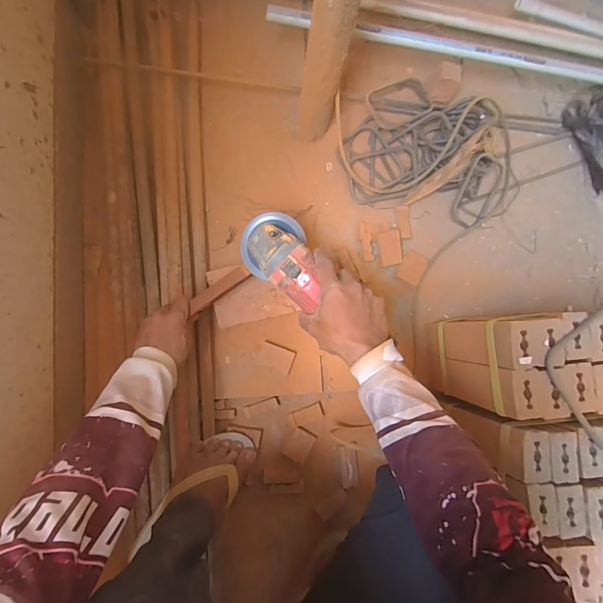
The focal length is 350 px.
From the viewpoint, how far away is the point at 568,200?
29.77 inches

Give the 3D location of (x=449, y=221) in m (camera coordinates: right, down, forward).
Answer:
(0.289, -0.155, 0.708)

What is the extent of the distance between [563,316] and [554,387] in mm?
94

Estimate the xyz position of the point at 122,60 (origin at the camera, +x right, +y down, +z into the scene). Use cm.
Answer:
(-31.0, -41.3, 60.1)

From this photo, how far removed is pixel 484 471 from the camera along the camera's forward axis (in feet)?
1.134

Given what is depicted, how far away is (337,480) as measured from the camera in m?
0.636

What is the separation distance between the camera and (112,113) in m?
0.588

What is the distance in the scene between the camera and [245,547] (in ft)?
2.008

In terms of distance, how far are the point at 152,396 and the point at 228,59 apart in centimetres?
64.6

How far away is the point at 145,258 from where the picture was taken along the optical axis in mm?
589

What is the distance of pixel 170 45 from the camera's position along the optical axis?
0.625 metres

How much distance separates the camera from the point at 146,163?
609mm

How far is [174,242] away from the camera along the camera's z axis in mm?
590

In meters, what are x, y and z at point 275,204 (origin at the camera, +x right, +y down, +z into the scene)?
(-0.052, -0.185, 0.671)

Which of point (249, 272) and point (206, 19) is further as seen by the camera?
point (206, 19)

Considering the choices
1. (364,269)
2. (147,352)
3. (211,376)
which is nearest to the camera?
(147,352)

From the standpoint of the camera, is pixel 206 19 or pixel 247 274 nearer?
pixel 247 274

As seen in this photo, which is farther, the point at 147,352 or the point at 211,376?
the point at 211,376

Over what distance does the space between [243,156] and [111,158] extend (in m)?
0.231

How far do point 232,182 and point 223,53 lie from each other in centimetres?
25.6

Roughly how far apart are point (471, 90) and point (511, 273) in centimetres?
38.2

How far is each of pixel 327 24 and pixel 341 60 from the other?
0.233 feet

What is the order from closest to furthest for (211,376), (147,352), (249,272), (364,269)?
(147,352) < (249,272) < (211,376) < (364,269)
